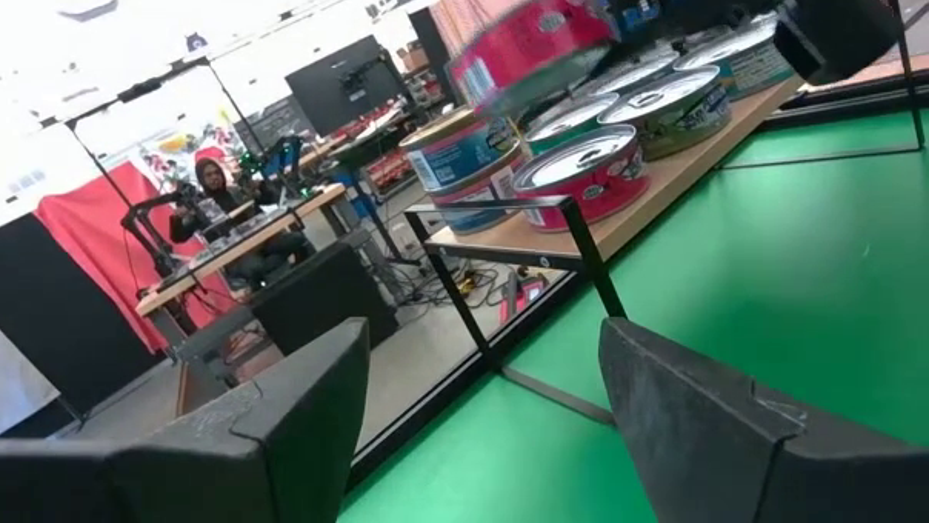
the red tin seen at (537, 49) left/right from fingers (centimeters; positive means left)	-3
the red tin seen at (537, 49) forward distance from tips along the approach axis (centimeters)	15
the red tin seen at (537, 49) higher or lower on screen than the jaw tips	higher
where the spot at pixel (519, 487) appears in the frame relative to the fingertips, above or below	below
